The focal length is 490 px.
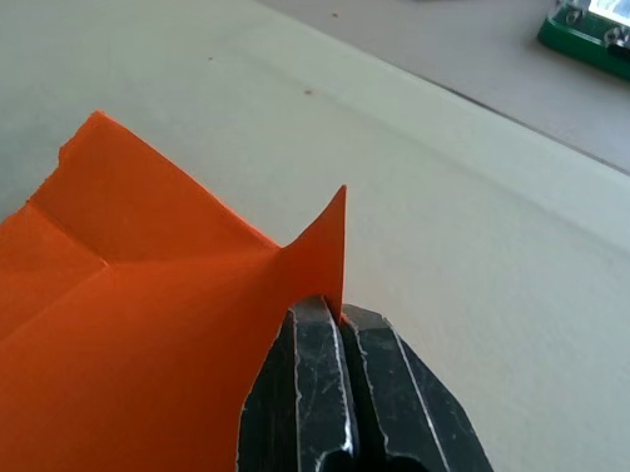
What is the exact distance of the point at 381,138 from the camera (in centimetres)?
22.5

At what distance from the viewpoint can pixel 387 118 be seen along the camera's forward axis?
0.24 meters

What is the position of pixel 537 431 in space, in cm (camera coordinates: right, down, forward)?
(6.3, 5.5, 13.8)

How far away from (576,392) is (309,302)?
0.11 meters

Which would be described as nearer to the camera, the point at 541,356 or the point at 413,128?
the point at 541,356

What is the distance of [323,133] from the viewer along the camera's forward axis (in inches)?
8.77

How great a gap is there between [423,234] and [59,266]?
126 millimetres

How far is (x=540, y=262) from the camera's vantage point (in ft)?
0.60

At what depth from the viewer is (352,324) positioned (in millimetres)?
78

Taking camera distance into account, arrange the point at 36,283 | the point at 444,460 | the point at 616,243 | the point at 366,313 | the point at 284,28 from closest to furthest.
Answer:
the point at 444,460, the point at 366,313, the point at 36,283, the point at 616,243, the point at 284,28

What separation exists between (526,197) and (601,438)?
10.2 centimetres

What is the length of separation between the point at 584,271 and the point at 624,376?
4.3 cm

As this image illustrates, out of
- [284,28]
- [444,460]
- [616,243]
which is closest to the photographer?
[444,460]

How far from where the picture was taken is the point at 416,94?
0.823 feet

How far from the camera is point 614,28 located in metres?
0.28

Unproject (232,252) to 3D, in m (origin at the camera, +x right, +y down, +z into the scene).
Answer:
(-0.025, 0.005, 0.150)

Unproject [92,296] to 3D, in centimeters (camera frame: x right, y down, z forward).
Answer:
(-6.6, 1.8, 14.1)

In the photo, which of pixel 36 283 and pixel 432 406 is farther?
pixel 36 283

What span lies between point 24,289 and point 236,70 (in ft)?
0.50

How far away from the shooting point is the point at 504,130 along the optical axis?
238 millimetres

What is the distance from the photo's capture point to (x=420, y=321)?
15.8 cm

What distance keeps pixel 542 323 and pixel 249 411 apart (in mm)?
130
